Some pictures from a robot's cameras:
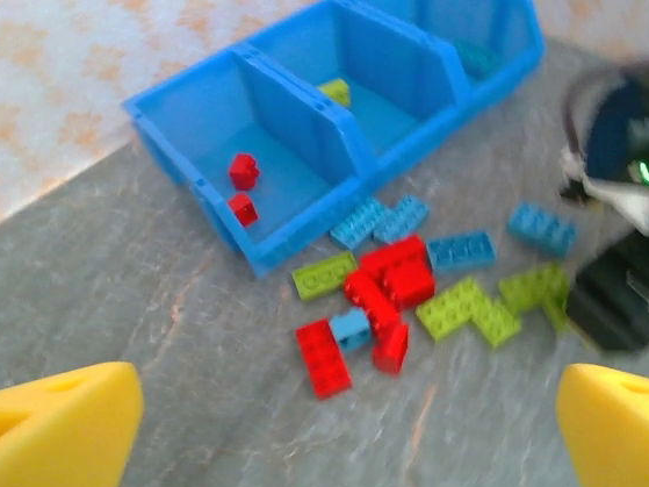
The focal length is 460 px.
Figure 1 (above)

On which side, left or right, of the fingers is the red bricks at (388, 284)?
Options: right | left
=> right
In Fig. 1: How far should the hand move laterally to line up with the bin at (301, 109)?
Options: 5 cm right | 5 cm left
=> 5 cm left
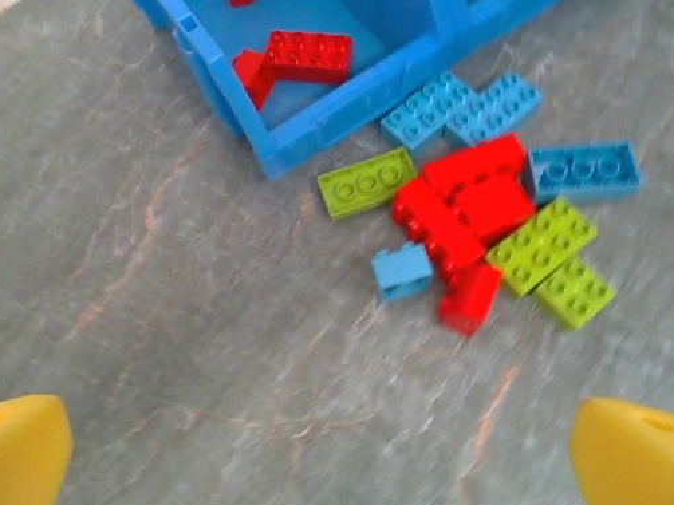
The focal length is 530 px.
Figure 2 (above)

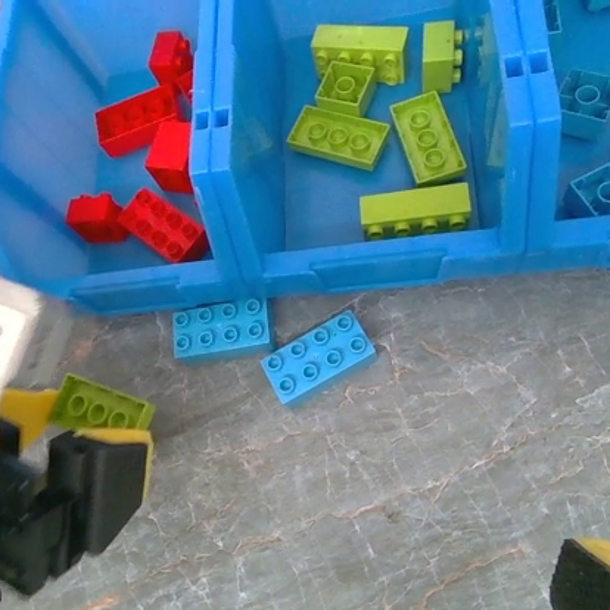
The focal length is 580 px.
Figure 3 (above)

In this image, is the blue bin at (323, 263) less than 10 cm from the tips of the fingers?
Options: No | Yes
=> No
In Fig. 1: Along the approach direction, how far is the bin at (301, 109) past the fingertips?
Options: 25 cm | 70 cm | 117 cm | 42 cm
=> 42 cm
